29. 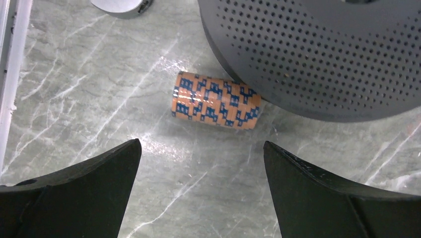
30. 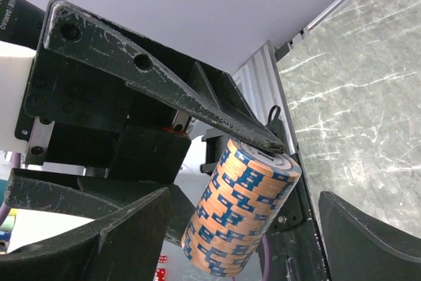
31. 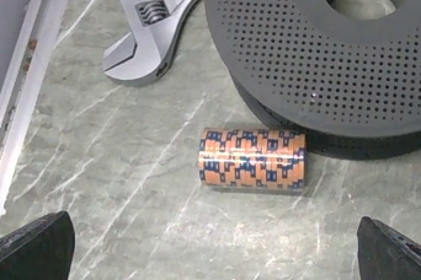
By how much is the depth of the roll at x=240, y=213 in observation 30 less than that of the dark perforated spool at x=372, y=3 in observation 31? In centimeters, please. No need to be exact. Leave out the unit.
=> 25
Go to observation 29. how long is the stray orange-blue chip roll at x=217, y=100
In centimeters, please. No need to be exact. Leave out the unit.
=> 7
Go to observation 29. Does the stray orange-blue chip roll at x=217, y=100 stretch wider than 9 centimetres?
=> no
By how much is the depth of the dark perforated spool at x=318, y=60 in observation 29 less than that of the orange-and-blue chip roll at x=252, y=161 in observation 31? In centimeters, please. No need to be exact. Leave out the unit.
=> 20
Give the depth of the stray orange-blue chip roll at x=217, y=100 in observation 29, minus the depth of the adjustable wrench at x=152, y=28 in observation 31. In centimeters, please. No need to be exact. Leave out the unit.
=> -23
